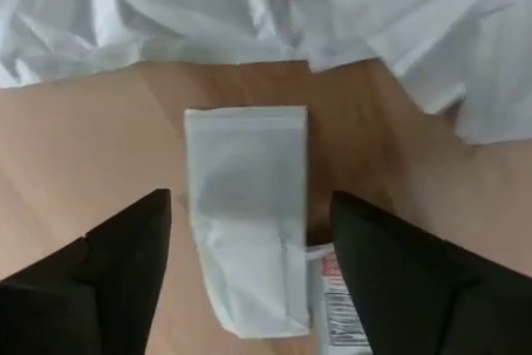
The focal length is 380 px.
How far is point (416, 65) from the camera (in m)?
0.09
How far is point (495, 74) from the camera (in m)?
0.09
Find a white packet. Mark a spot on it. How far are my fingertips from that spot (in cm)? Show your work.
Where the fingertips would meet: at (258, 214), depth ≈ 11.0 cm
White packet: at (245, 140), depth ≈ 11.2 cm
Ahead = object depth - fingertip depth = 11.2 - 11.0 = 0.2 cm
Right of the fingertips ≈ -0.4 cm
Down from the fingertips ≈ -2.1 cm
Straight-line distance = sqrt(ahead^2 + right^2 + down^2) = sqrt(0.2^2 + (-0.4)^2 + (-2.1)^2) = 2.1 cm
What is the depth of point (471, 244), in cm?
11.4
